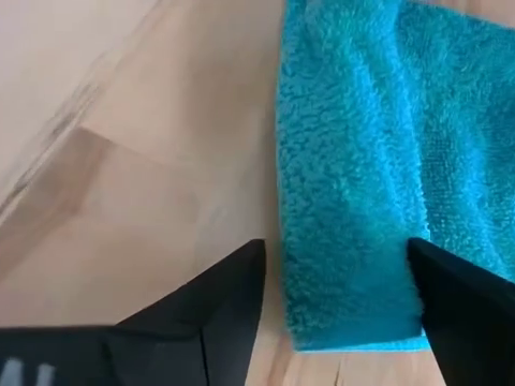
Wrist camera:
How far off is the towel near (420, 112) from whoever took this picture?
(A) 14.5 centimeters
(B) 29.6 centimeters
(C) 7.1 centimeters
(D) 3.5 centimeters
A
how much do we shift the wrist sideways to center the fingers on the towel near (420, 112)
(A) 3.8 centimeters left
(B) 3.8 centimeters right
B
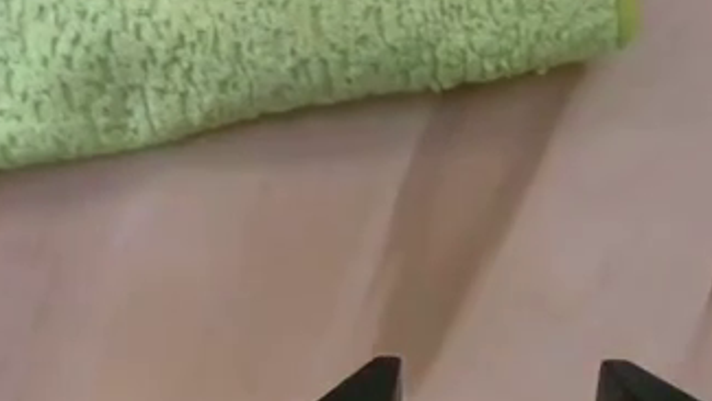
How far off is the lime green towel near (7, 16) from whoever took this picture?
(A) 4.5 centimeters
(B) 2.6 centimeters
(C) 7.8 centimeters
(D) 13.5 centimeters
D
how much do we shift the wrist sideways to center the fingers on the lime green towel near (7, 16)
(A) 9.5 centimeters right
(B) 9.5 centimeters left
B
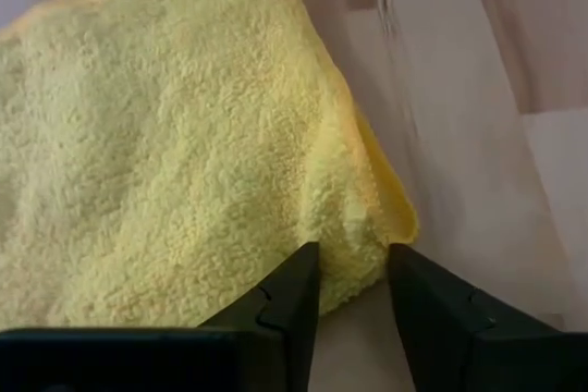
How far off is the yellow towel near (179, 154) from whoever took this picture?
(A) 12.3 centimeters
(B) 6.6 centimeters
(C) 3.6 centimeters
A
how much do we shift the wrist sideways to center the fingers on the yellow towel near (179, 154)
(A) 6.3 centimeters right
(B) 6.3 centimeters left
B
